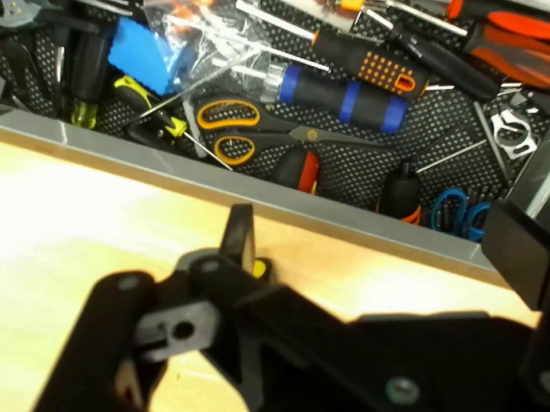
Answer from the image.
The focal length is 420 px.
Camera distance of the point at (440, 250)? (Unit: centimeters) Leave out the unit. 36
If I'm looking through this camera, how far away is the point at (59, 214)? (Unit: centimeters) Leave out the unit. 37
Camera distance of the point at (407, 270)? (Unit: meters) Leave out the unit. 0.33
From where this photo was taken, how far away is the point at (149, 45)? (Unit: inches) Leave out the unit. 16
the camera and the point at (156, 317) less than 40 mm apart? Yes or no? No
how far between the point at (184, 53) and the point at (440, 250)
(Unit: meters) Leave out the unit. 0.30
